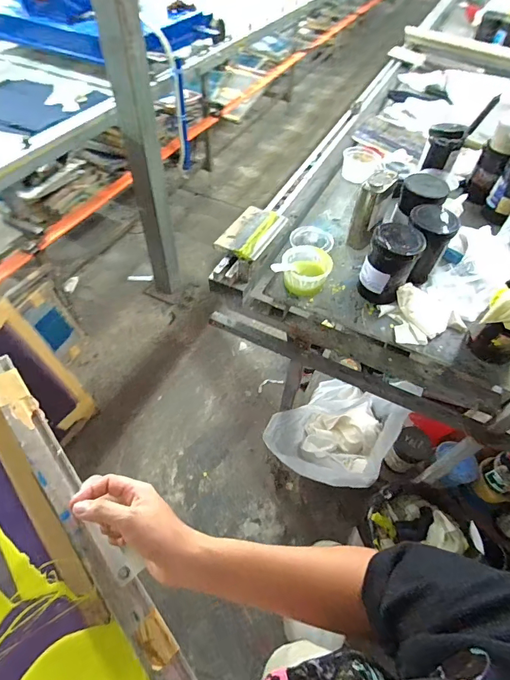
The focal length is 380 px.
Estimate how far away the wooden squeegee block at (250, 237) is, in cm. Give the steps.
Edges: (275, 211), (238, 258)
True size ≈ 16.0 cm
Size in pixels = √((275 − 238)² + (258 − 211)²) = 60 px
Depth = focal length × true size / size in pixels = 380 × 16.0 / 60 = 101.3 cm
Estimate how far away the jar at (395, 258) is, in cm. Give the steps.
Edges: (409, 224), (369, 302)
True size ≈ 20.5 cm
Size in pixels = √((409 − 369)² + (302 − 224)²) = 88 px
Depth = focal length × true size / size in pixels = 380 × 20.5 / 88 = 88.5 cm
